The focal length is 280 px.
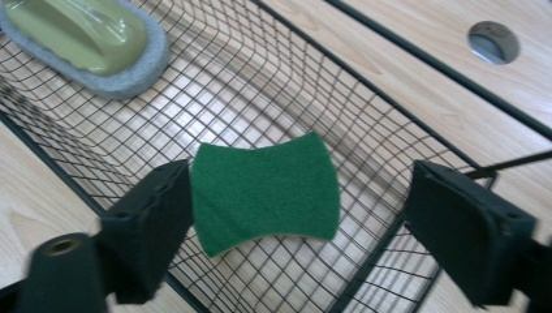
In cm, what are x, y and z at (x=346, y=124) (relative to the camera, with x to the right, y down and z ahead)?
(5.9, -2.7, 23.3)

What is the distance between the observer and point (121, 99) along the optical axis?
232 millimetres

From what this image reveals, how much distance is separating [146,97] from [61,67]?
0.07 meters

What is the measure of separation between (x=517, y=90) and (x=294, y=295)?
263 mm

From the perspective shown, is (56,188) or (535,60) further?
(535,60)

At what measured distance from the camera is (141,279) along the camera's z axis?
64 millimetres

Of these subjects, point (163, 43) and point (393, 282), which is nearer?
point (393, 282)

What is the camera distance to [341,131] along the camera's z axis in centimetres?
23.2

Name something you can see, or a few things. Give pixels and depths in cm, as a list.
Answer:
- small round grey grommet [492, 41]: 28.0 cm
- yellow-green plastic grip [87, 42]: 20.5 cm

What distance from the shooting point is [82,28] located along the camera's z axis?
0.20 m

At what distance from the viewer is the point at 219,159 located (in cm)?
19.2

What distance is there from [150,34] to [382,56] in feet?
0.66

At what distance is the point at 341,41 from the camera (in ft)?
0.85

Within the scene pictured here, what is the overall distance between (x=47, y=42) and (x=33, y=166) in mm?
96

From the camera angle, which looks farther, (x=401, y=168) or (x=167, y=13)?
(x=167, y=13)

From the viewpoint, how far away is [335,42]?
10.16 inches

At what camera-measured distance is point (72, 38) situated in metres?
0.21

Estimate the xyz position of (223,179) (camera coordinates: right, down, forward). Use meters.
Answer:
(-0.034, 0.015, 0.188)
